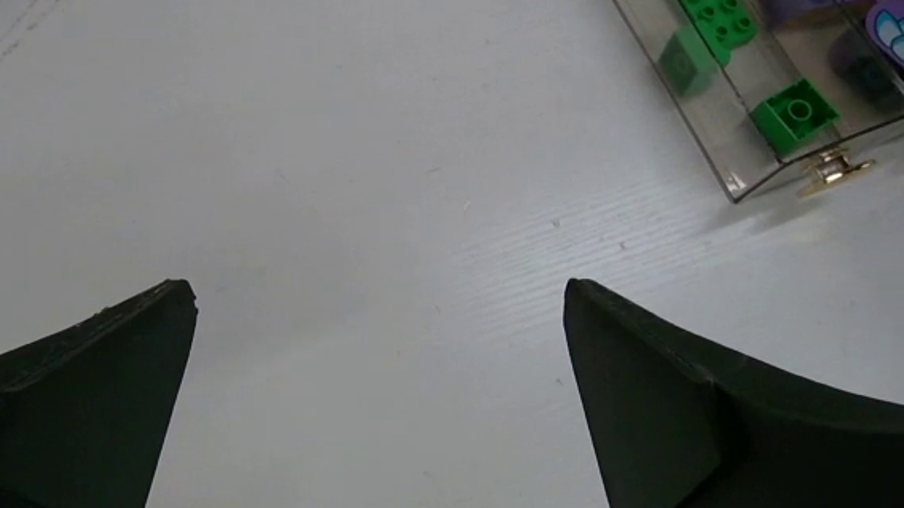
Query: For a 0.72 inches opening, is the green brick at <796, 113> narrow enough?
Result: No
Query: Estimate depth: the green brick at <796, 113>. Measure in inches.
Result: About 14.2 inches
